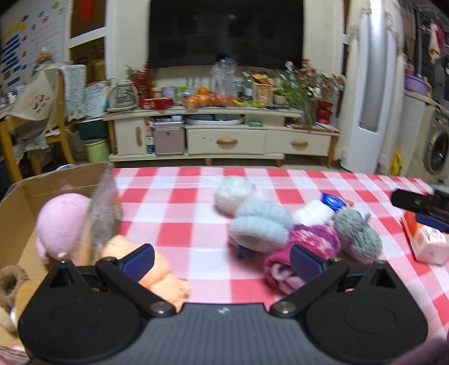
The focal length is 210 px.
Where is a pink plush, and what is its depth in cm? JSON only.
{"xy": [63, 221], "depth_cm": 20.0}
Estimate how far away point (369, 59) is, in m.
0.899
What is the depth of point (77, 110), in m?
1.094
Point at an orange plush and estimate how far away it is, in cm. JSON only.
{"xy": [159, 272], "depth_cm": 20.0}
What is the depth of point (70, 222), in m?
0.205
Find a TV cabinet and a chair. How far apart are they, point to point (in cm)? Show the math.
TV cabinet: at (224, 134), depth ≈ 127.0 cm
Chair: at (61, 104), depth ≈ 94.0 cm
Gap across the image ≈ 105.6 cm
Depth gap = 127.0 − 94.0 = 33.0 cm
Total distance = √(gap across the image² + depth gap²) = √(105.6² + 33.0²) = 110.6 cm
